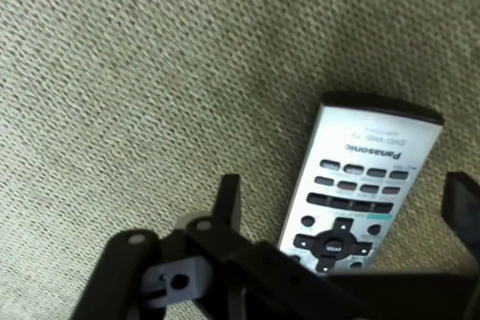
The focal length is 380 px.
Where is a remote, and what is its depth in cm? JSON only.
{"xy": [374, 133], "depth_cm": 15.0}
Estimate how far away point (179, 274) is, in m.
0.114
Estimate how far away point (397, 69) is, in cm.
16.3
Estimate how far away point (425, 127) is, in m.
0.149
